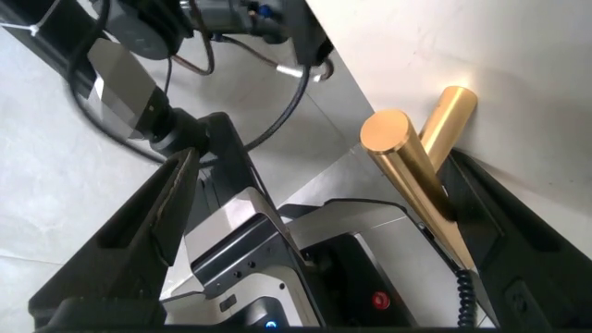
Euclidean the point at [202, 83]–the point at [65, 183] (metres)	0.37
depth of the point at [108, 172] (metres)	0.66
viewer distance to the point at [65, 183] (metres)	0.64
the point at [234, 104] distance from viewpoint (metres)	0.67
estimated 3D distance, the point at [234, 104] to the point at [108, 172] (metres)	0.31
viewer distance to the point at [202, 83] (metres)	0.61
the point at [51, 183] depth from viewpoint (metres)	0.64
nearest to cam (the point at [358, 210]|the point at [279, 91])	point at [358, 210]
